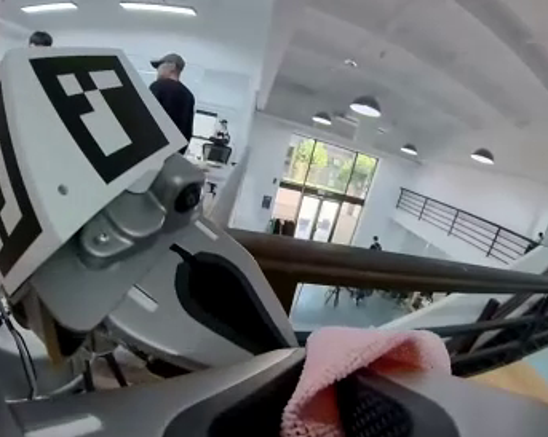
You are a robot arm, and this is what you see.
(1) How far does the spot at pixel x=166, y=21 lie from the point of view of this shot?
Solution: 408.5 cm.
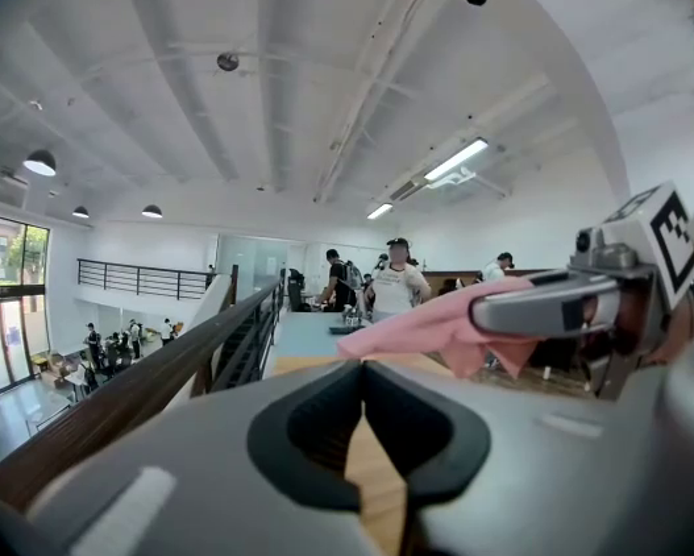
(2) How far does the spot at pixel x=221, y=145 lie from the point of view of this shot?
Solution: 334.2 cm.
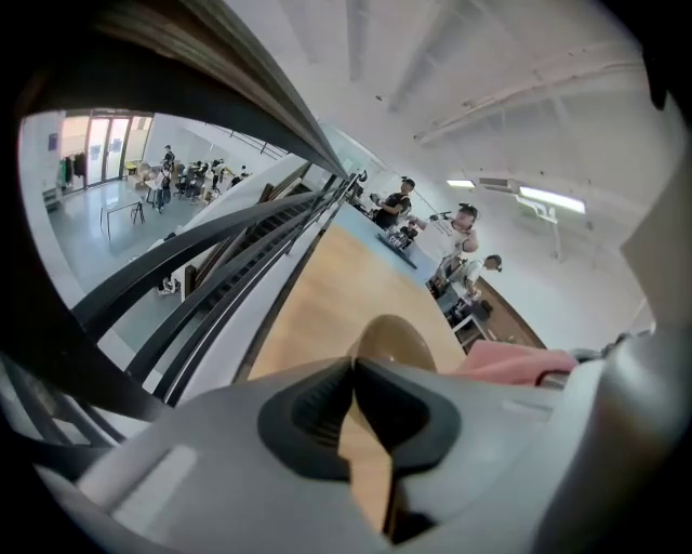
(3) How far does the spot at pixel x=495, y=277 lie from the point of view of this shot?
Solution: 308.6 cm.
